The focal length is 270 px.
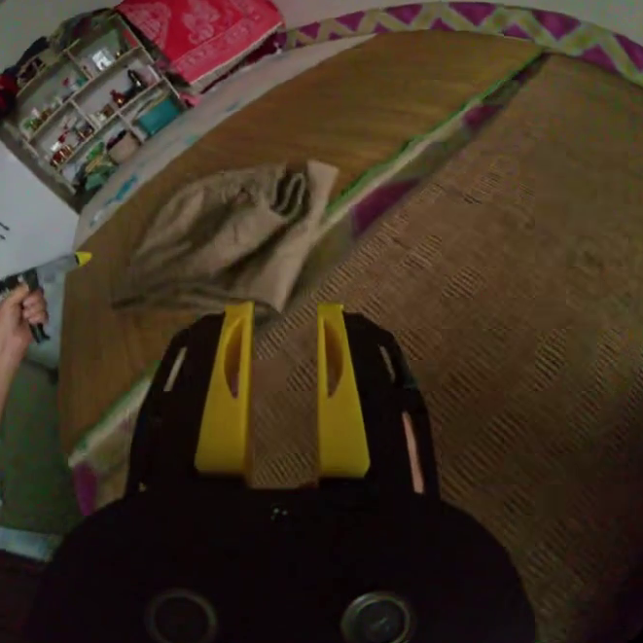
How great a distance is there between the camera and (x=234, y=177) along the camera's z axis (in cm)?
51.0

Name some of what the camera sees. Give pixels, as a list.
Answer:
- woven straw mat [596, 238]

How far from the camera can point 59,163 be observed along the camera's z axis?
1.429 meters

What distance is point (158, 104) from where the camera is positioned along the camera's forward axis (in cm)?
160.0

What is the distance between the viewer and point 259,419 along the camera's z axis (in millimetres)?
324
